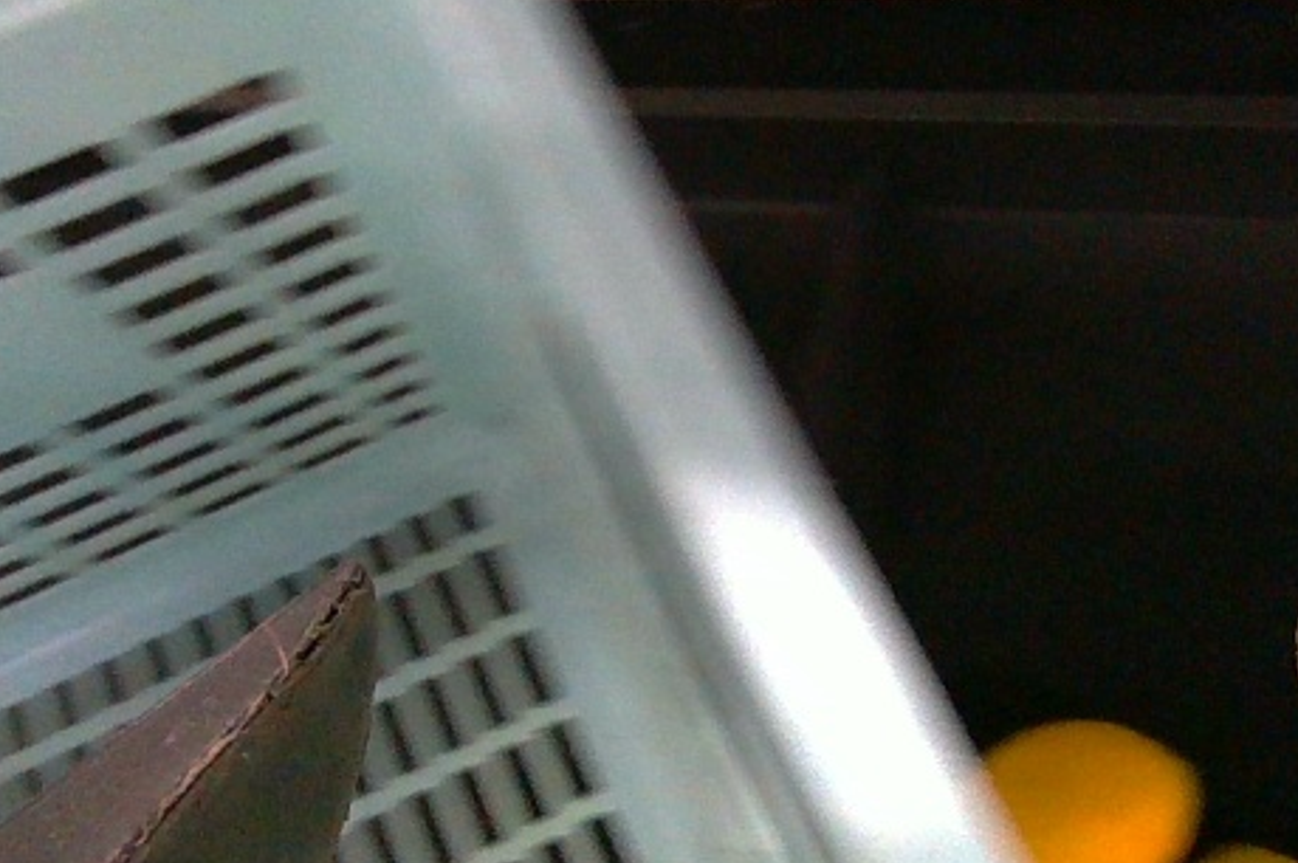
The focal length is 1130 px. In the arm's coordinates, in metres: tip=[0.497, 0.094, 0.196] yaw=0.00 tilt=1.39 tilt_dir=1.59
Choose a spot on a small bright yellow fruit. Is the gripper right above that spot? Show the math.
Small bright yellow fruit: pixel (1104, 805)
Where the gripper would land: (865, 860)
Error right in the picture ≈ 0.082 m
Error up in the picture ≈ 0.144 m
Picture right, in the arm's axes = (cos(yaw), sin(yaw)) = (cos(0.00), sin(0.00)) = (1.000, 0.000)
Picture up, in the arm's axes = (-sin(yaw), cos(yaw)) = (0.000, 1.000)
Move = error right * picture right + error up * picture up = 0.082 * (1.000, 0.000) + 0.144 * (0.000, 1.000) = (0.082, 0.144) m
New position = tip + move = (0.497, 0.094) + (0.082, 0.144) = (0.579, 0.238) m
Distance to move = sqrt(0.082^2 + 0.144^2) = 0.166 m
Lined up (within 0.02 m)? 0.166 >= 0.02, so no
